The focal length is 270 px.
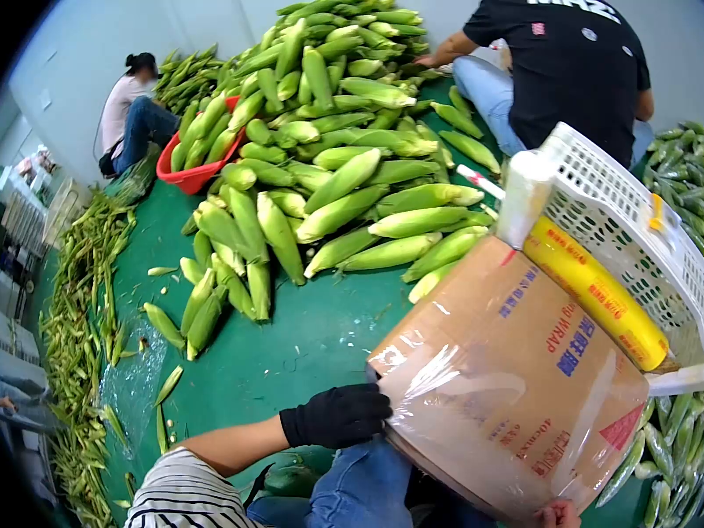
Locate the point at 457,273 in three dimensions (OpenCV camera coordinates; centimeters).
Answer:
(16.7, 1.6, 40.8)

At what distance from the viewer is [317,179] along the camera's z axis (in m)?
0.709

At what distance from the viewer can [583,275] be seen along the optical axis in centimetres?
35.1

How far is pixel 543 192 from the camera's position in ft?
0.912

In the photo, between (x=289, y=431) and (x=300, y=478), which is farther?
(x=300, y=478)

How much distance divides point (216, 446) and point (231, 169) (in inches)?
26.39

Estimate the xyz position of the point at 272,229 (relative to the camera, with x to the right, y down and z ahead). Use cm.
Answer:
(-20.5, -8.7, 67.5)

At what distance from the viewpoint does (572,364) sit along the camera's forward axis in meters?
0.292

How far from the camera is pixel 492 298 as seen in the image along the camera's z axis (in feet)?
1.191

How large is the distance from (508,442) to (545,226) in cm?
37.4

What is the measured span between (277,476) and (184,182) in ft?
2.973

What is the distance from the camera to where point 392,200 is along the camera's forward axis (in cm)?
69.2

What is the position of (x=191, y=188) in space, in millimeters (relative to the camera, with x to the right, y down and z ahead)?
(-588, -270, 833)

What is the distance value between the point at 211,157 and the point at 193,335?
22.49 inches

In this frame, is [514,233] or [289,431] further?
[514,233]

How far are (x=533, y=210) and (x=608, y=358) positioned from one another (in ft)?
0.963

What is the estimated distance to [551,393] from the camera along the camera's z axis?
28.3 cm

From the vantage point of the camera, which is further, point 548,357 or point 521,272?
point 521,272

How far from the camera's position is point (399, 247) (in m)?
0.682

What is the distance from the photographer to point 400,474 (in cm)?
28.5

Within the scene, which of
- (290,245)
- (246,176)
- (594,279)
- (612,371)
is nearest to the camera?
(612,371)

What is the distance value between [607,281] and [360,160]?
2.013ft

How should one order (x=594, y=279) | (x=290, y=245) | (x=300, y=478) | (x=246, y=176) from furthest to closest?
(x=290, y=245), (x=246, y=176), (x=300, y=478), (x=594, y=279)
